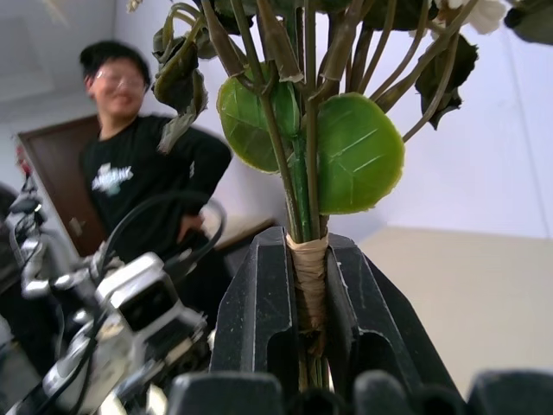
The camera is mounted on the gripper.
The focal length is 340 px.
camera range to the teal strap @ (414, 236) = no teal strap in this image
large bouquet position in the image = (310, 129)
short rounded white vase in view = NO
